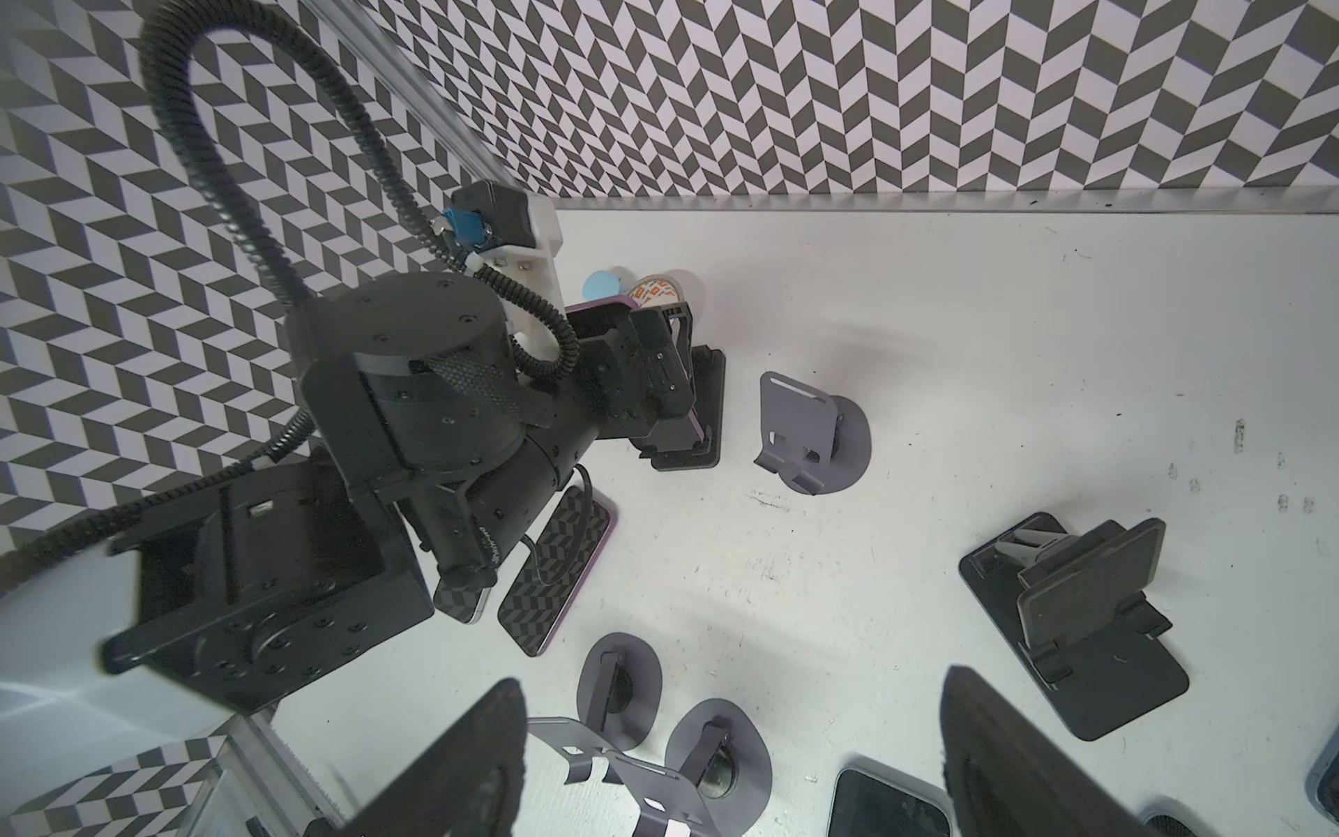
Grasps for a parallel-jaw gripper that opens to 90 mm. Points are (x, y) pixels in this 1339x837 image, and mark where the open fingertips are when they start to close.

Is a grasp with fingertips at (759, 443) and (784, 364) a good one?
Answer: Yes

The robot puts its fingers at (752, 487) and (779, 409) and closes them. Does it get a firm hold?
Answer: No

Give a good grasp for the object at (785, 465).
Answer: [[769, 481], [835, 391]]

